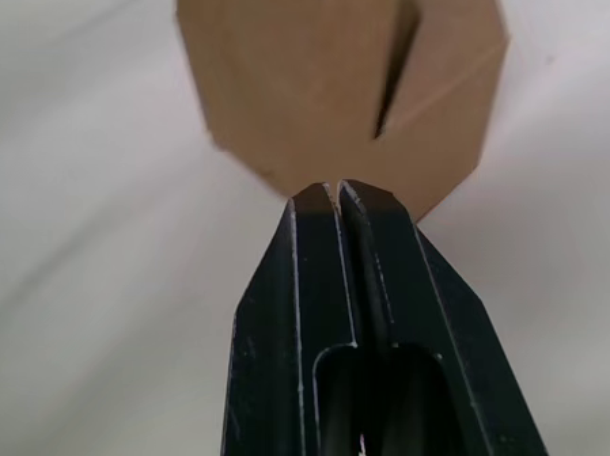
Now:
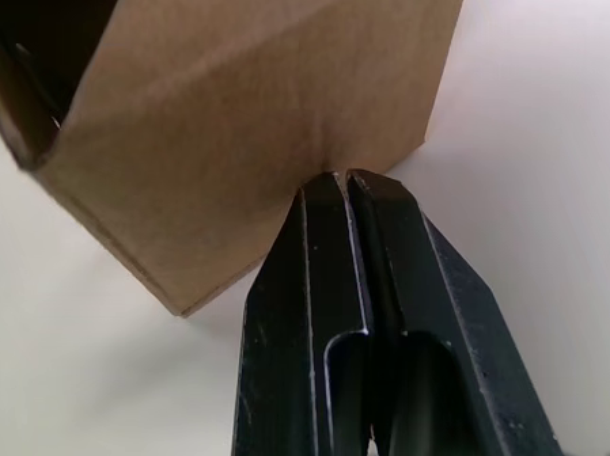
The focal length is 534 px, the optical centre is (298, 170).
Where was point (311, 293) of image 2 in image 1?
on the gripper
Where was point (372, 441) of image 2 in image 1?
on the gripper
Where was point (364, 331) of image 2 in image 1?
on the gripper
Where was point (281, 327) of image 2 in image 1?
on the gripper
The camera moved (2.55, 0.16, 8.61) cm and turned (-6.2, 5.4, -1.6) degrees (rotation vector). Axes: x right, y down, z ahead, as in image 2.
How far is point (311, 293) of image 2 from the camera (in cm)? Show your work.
In image 1: it moves with the camera, so can't triangulate
Estimated depth ~ 6.3 cm
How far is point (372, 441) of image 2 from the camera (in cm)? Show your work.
In image 1: it moves with the camera, so can't triangulate
Estimated depth ~ 6.8 cm
